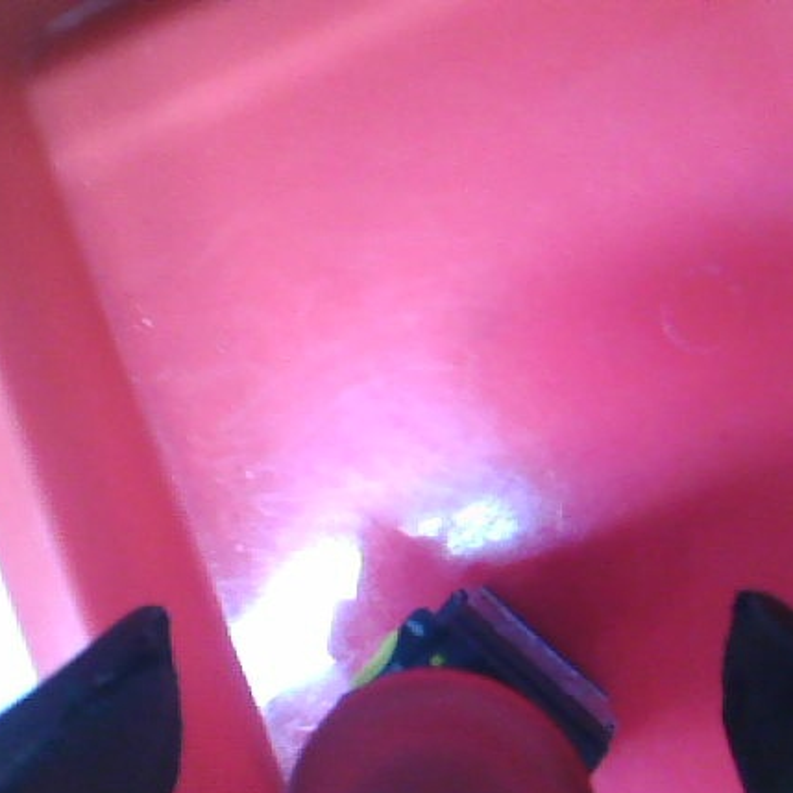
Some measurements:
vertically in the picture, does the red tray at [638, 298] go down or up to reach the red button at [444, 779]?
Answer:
Down
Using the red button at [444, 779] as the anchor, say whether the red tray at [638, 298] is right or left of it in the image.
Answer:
Right
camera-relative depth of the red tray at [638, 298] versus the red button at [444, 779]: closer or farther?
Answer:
Farther
